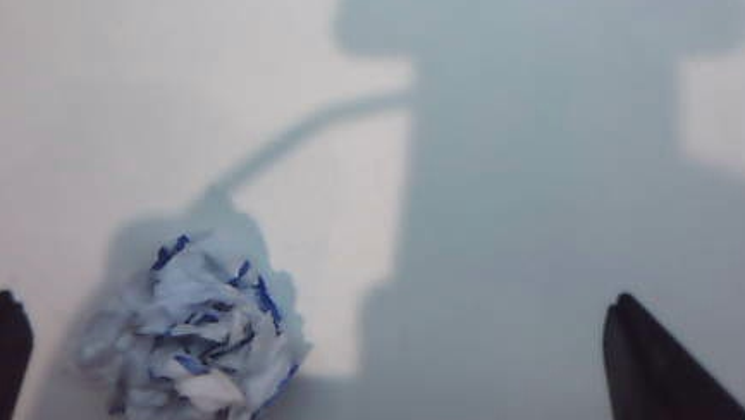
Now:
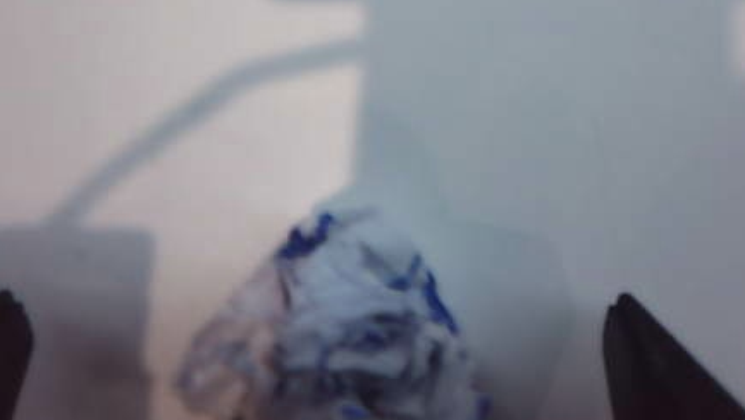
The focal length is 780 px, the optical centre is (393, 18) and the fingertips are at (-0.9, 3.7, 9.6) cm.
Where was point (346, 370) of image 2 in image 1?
[186, 336]
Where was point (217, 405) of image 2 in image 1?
[105, 371]
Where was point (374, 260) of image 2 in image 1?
[212, 265]
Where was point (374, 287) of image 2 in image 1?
[211, 283]
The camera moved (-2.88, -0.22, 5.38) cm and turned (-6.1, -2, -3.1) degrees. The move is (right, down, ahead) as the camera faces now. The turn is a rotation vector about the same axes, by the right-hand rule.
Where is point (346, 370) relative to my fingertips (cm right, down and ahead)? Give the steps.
Match in image 1: (186, 336)
Lens distortion: small
With the camera's turn undone = (186, 336) rotated by (6.1, 2, 3.1) degrees = (208, 230)
Parallax in y = 230 - 370 = -140 px
Pixels from centre = 230 - 18 = 212 px
Depth = (focal length * move down - pixels from centre * move ahead) / parallax = (780 * (-0.22) - 212 * 5.38) / (-140) = (-171.6 - 1140.56) / (-140) = -1312.16 / (-140) = 9.4 cm
Right of the camera = (x - centre x) * depth / focal length = (346 - 393) * 9.4 / 780 = -0.6 cm
Down from the camera = (y - centre y) * depth / focal length = (370 - 18) * 9.4 / 780 = 4.2 cm
Offset = (right, down, depth) - fingertips = (-0.6, 4.2, 9.4) - (-0.9, 3.7, 9.6) = (0.3, 0.5, -0.2) cm
Between the fingers? yes
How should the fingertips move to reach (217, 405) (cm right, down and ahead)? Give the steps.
Match in image 1: (105, 371)
Lens distortion: small
With the camera's turn undone = (105, 371) rotated by (6.1, 2, 3.1) degrees = (131, 257)
Parallax in y = 257 - 405 = -148 px
Pixels from centre = 257 - 18 = 239 px
Depth = (focal length * move down - pixels from centre * move ahead) / parallax = (780 * (-0.22) - 239 * 5.38) / (-148) = (-171.6 - 1285.82) / (-148) = -1457.42 / (-148) = 9.8 cm
Right of the camera = (x - centre x) * depth / focal length = (217 - 393) * 9.8 / 780 = -2.2 cm
Down from the camera = (y - centre y) * depth / focal length = (405 - 18) * 9.8 / 780 = 4.9 cm
Offset = (right, down, depth) - fingertips = (-2.2, 4.9, 9.8) - (-0.9, 3.7, 9.6) = (-1.3, 1.2, 0.2) cm
Between the fingers? maybe
